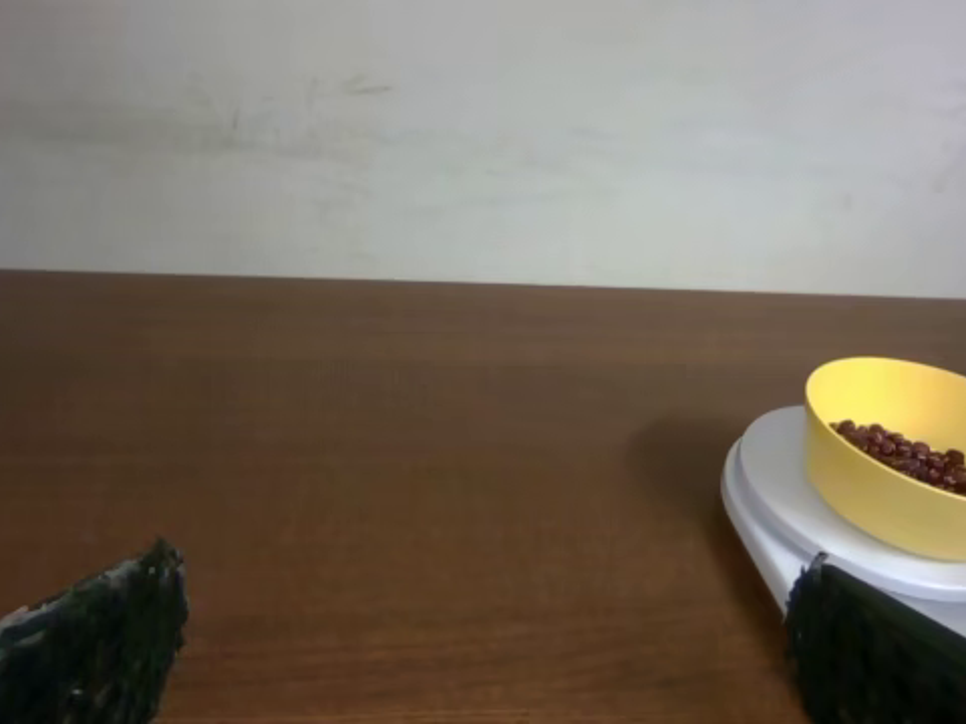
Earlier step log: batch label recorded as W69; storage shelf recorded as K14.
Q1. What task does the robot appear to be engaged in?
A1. Possibly weighing small dark red beans

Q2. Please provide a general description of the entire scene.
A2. A brown wooden-looking surface extends in front of a pale, slightly marked wall. On the right, a yellow container holding small dark red, bean-like items rests on a white device that resembles a kitchen scale. Two dark gripper fingers are visible at the lower corners, and the middle of the surface is empty.

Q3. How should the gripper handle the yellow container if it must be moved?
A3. It should be gripped gently and kept level so that its contents do not spill.

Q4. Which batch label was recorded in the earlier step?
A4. W69

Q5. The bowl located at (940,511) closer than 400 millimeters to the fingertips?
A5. yes

